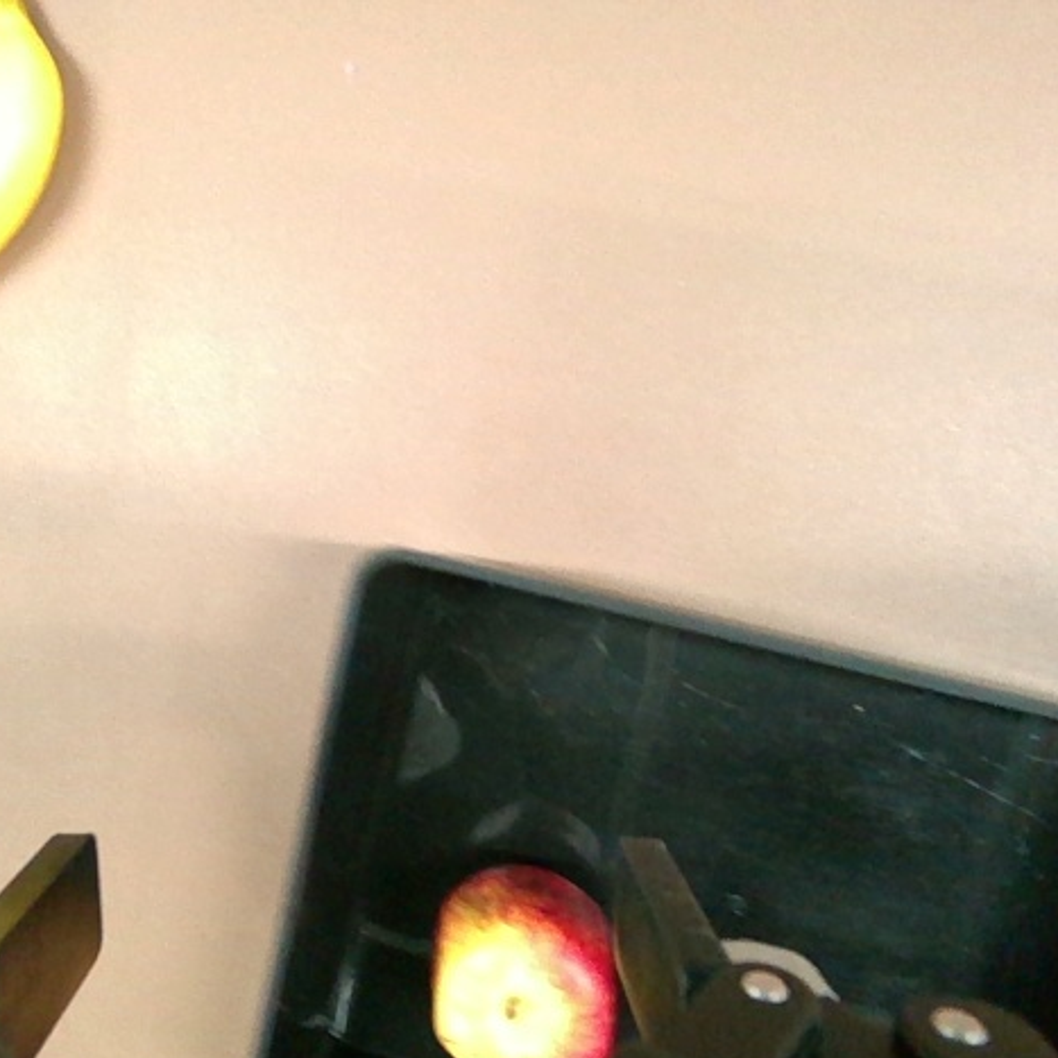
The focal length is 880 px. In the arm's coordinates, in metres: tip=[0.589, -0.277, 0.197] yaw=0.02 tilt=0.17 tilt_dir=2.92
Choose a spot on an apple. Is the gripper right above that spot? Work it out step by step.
Apple: pixel (526, 975)
Where the gripper would land: (470, 680)
Offset right in the image ≈ 0.024 m
Offset up in the image ≈ -0.090 m
Image right, in the arm's axes = (cos(yaw), sin(yaw)) = (cos(0.02), sin(0.02)) = (1.000, 0.020)
Image up, in the arm's axes = (-sin(yaw), cos(yaw)) = (-0.020, 1.000)
Move = offset right · image right + offset up · image up = 0.024 · (1.000, 0.020) + (-0.090) · (-0.020, 1.000) = (0.026, -0.090) m
Target = tip + move = (0.589, -0.277) + (0.026, -0.090) = (0.615, -0.367) m
Length of the move = √(0.026² + (-0.090)²) = 0.094 m
Lined up (within 0.02 m)? 0.094 ≥ 0.02, so no
